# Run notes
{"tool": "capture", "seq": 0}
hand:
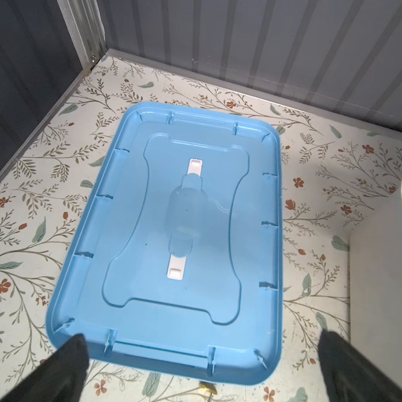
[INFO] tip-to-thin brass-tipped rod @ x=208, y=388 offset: Right by 0.6 cm, down by 16.2 cm, forward by 7.3 cm.
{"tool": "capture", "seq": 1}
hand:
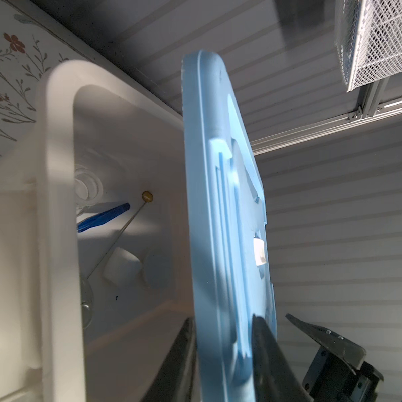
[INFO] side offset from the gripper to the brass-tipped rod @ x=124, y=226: Left by 14.8 cm.
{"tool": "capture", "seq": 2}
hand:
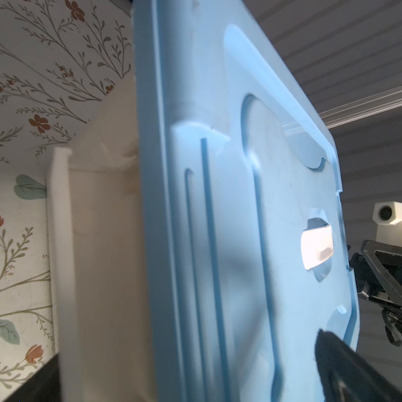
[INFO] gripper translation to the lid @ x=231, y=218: Right by 1.1 cm, up by 4.6 cm, forward by 1.5 cm.
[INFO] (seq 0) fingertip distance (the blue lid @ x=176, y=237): 20.7 cm.
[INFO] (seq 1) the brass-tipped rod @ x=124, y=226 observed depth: 34.4 cm.
